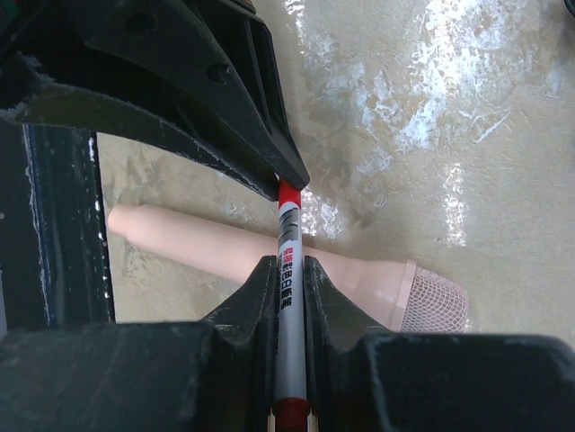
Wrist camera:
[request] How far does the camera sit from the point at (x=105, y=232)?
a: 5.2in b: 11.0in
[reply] b: 11.0in
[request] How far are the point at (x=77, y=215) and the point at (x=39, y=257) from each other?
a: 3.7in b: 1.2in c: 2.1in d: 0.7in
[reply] c: 2.1in
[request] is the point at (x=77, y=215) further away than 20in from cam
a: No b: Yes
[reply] a: No
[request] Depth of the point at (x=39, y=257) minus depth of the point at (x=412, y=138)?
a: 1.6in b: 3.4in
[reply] b: 3.4in
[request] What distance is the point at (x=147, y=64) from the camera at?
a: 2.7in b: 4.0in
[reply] b: 4.0in
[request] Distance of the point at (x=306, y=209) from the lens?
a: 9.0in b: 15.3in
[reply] a: 9.0in
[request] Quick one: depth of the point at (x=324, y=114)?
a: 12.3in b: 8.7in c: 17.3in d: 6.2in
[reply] b: 8.7in
